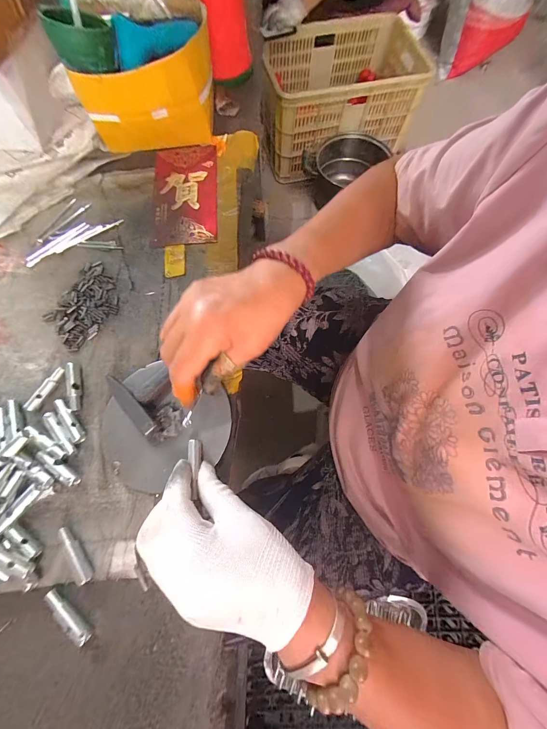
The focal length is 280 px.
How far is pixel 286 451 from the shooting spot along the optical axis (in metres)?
0.867

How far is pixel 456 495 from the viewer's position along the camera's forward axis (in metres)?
0.224

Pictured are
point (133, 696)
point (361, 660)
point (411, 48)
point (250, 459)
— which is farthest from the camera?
point (411, 48)

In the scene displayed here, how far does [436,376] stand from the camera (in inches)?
9.56

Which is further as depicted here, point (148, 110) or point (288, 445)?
point (288, 445)

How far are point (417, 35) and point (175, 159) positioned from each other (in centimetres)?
190.3

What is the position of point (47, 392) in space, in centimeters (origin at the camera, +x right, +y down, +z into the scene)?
(-23.9, 2.8, 29.8)

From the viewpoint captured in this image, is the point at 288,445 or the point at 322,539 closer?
the point at 322,539

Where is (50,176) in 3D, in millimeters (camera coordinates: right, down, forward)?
(-314, -266, 384)

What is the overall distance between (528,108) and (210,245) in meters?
0.304

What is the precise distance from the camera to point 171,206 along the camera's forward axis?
36.3 centimetres

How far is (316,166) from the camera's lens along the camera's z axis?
3.420 ft

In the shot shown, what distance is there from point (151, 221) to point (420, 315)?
0.351 meters

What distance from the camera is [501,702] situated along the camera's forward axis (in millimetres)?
208

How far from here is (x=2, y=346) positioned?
323 millimetres

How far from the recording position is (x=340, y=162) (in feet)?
3.513

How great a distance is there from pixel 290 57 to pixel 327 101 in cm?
37.8

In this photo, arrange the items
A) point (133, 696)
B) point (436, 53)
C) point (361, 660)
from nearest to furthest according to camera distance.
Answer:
point (361, 660)
point (133, 696)
point (436, 53)

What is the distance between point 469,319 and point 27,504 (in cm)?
40.7

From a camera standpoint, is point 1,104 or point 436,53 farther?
point 436,53

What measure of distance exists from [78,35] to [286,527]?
0.618 m

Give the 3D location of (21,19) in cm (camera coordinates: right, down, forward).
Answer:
(-29.8, -41.0, 31.5)

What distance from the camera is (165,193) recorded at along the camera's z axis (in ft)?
1.220
